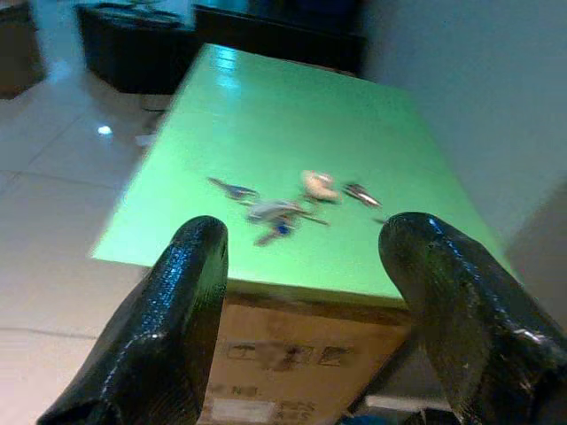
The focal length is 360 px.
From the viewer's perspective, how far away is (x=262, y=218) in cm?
41.0

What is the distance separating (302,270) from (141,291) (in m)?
0.311

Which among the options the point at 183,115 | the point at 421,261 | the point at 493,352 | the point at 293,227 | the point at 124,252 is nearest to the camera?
the point at 493,352

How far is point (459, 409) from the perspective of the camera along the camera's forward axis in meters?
0.069

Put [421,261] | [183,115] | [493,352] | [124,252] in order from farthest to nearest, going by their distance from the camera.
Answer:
1. [183,115]
2. [124,252]
3. [421,261]
4. [493,352]

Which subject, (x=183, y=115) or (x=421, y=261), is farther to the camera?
(x=183, y=115)

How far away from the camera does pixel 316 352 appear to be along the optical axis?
0.426m

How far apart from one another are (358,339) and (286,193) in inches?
7.55

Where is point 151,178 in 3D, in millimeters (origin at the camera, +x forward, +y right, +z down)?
(420, -154, -40)

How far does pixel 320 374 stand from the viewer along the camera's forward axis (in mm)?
470

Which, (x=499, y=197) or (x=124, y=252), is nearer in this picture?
(x=124, y=252)

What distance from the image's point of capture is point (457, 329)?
0.068m

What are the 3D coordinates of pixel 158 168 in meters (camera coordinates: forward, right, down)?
(0.434, -0.152, -0.053)

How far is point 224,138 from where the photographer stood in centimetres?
50.9

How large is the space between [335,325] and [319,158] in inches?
9.52

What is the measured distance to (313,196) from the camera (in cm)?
44.6

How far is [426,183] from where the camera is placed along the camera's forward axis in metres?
0.536

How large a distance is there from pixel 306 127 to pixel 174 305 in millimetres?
548

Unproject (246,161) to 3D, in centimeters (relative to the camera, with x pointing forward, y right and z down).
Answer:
(48.0, -4.8, -6.8)

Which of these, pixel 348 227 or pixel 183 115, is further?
pixel 183 115

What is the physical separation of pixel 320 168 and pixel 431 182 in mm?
179

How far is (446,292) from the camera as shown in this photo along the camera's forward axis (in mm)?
72
